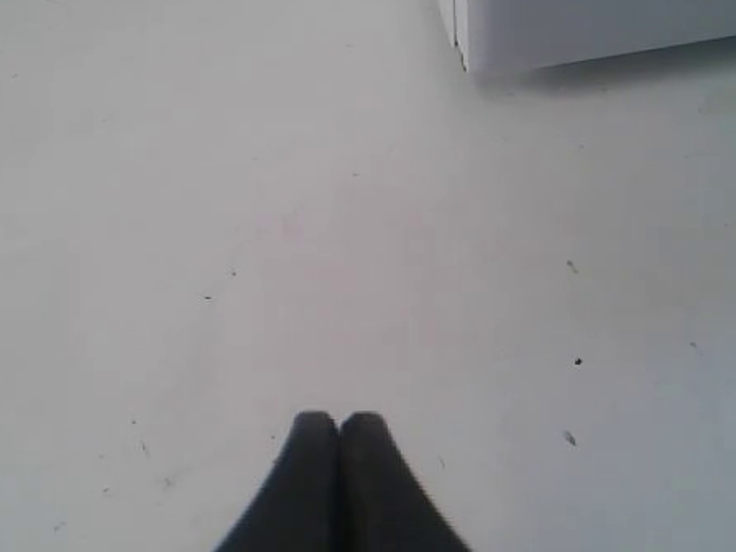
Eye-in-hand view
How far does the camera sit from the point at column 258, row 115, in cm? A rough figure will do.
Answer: ~44 cm
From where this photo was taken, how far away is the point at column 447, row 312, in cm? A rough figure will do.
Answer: ~33 cm
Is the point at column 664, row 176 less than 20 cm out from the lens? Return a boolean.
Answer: False
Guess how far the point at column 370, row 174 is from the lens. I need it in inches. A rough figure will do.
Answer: ~16 in
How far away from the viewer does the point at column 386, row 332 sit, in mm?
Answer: ~321 mm
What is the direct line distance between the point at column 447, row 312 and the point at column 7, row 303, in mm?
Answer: ~193 mm
